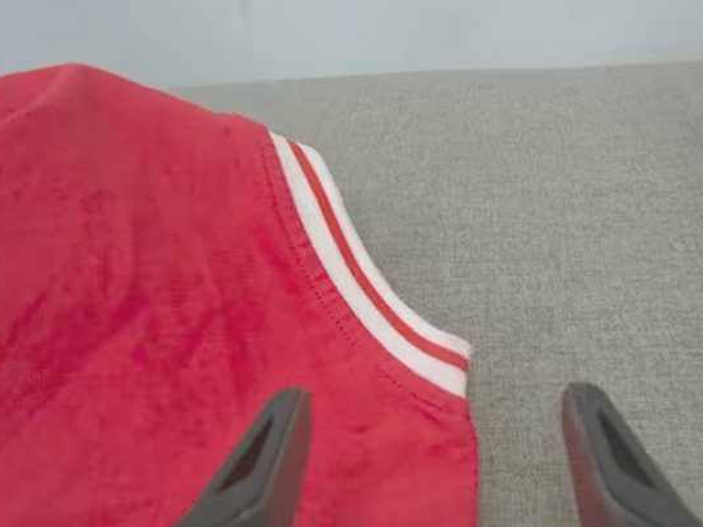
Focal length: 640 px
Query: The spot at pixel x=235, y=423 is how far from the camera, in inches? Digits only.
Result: 6.4
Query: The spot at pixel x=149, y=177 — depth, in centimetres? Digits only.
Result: 19.3
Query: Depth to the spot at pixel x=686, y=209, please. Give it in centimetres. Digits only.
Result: 21.5
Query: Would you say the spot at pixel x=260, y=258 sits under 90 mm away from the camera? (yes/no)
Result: No.
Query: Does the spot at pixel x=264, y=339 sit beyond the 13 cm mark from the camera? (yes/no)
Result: Yes.
